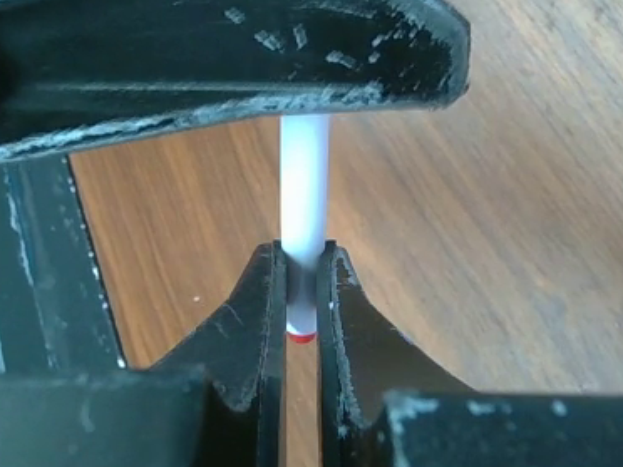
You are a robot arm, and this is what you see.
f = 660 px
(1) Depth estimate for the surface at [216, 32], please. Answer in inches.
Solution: 3.6 in
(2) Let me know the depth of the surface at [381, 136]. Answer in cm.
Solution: 34.0 cm
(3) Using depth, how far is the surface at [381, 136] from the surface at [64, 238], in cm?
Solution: 25.3 cm
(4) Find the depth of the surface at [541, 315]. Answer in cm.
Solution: 28.8 cm
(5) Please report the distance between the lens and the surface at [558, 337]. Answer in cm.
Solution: 28.3 cm
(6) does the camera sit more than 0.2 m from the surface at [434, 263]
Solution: Yes
